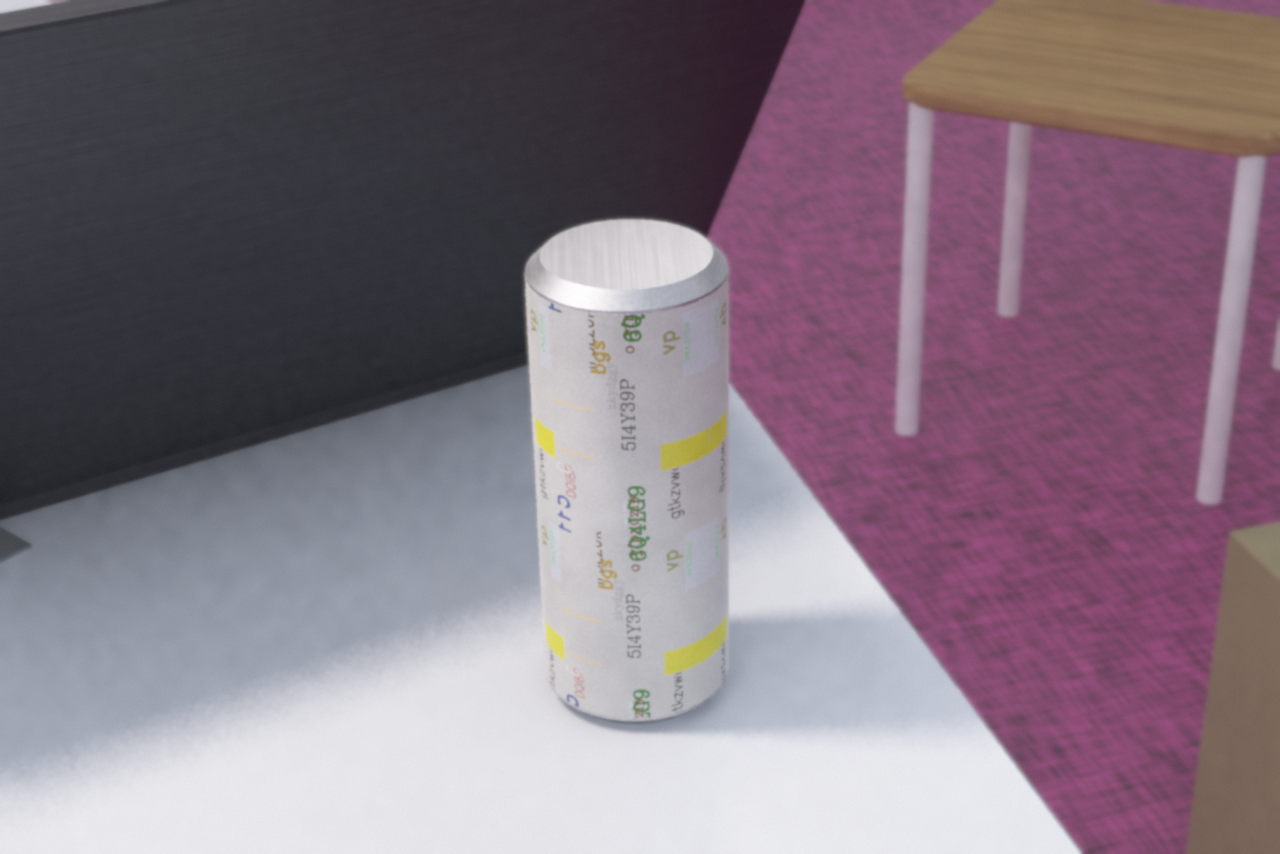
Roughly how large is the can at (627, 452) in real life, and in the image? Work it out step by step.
Actual size ≈ 13.9 cm
Opposite edges: (627, 219), (627, 723)
Size in the image = 723 - 219 = 504 px
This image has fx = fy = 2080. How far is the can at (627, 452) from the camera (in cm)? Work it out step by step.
Distance from the camera = focal length · actual size / size in the image = 2080 · 13.9 / 504 = 57.4 cm
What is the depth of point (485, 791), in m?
0.56
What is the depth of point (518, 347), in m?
0.77
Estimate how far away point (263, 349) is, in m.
0.68
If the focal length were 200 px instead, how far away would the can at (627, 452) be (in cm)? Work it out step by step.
Distance from the camera = focal length · actual size / size in the image = 200 · 13.9 / 504 = 5.5 cm
